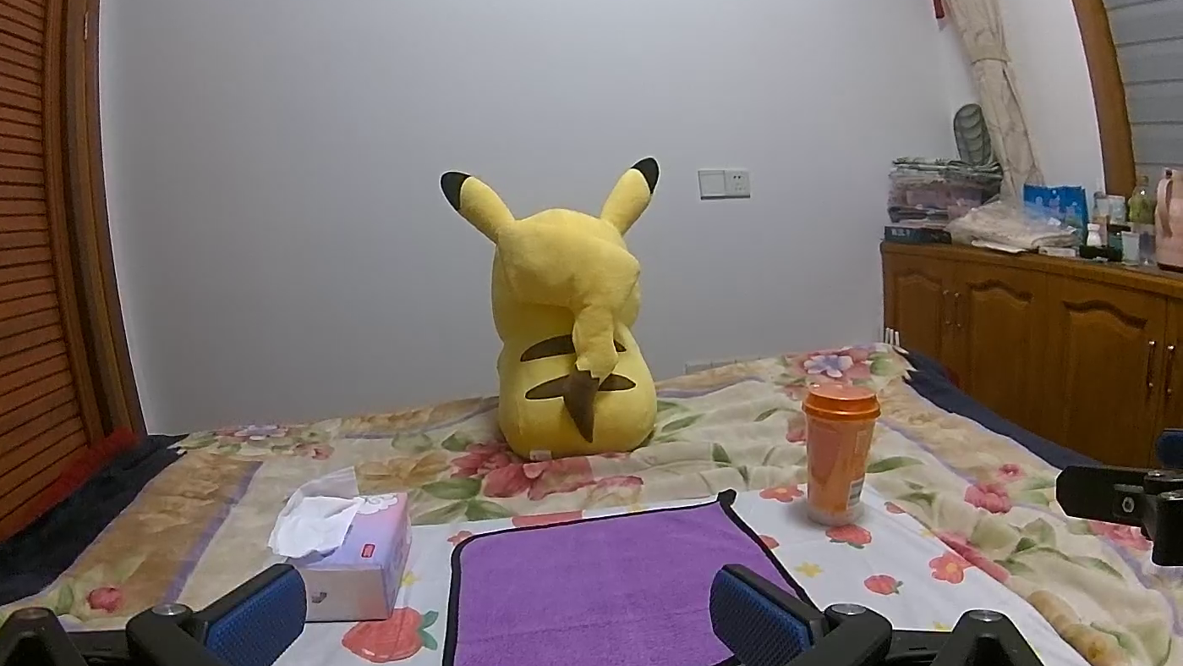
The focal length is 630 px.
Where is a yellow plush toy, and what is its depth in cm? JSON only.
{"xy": [574, 375], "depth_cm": 85.4}
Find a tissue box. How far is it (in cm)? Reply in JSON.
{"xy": [353, 580], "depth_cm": 50.7}
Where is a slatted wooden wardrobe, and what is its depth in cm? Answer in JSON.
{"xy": [1, 386], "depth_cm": 64.6}
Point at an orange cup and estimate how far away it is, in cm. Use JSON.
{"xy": [842, 413], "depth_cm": 55.2}
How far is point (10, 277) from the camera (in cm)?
67.2
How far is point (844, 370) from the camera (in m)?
1.134
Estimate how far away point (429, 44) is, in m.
1.643
